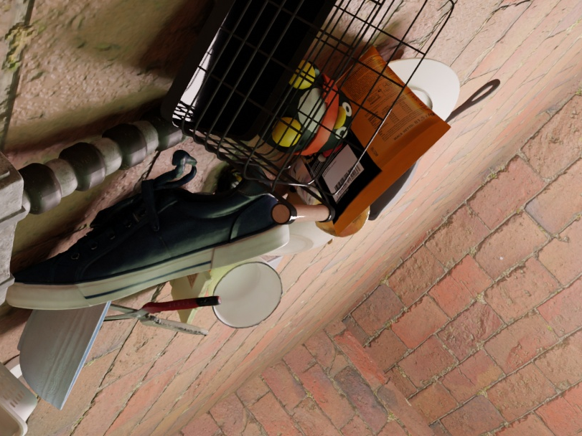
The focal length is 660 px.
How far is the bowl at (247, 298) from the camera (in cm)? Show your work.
Edge pixels: (212, 292), (283, 292)
Physical span parallel to the image plane ≈ 10.9 cm
Span in the image = 283 − 212 = 71 px
Depth = focal length × physical span ÷ span in the image = 660 × 10.9 ÷ 71 = 101.3 cm
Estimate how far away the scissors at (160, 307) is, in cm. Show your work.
Edge pixels: (106, 316), (215, 305)
Physical span parallel to the image plane ≈ 15.6 cm
Span in the image = √((215 − 106)² + (316 − 305)²) = 110 px
Depth = focal length × physical span ÷ span in the image = 660 × 15.6 ÷ 110 = 93.6 cm
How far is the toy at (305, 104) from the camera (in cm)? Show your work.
Edge pixels: (315, 65), (276, 149)
Physical span parallel to the image plane ≈ 10.0 cm
Span in the image = √((315 − 276)² + (149 − 65)²) = 93 px
Depth = focal length × physical span ÷ span in the image = 660 × 10.0 ÷ 93 = 71.0 cm
